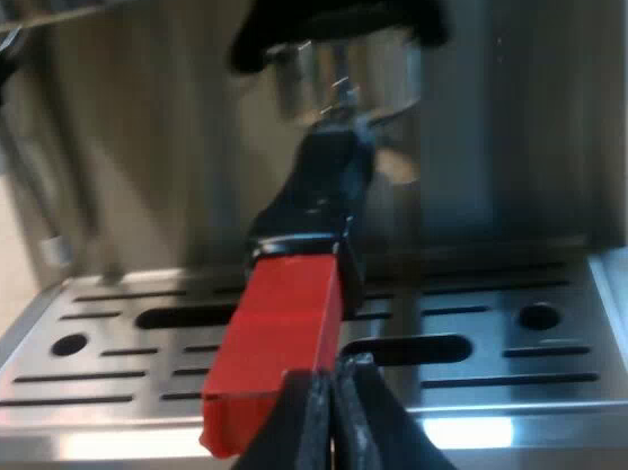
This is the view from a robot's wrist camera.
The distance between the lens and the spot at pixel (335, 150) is 23cm.
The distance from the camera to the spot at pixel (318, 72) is 24cm.
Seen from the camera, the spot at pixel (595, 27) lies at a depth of 29cm.
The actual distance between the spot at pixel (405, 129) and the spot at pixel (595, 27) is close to 9cm.
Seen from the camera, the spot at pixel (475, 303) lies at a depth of 31cm.
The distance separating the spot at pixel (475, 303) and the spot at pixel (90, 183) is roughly 20cm.
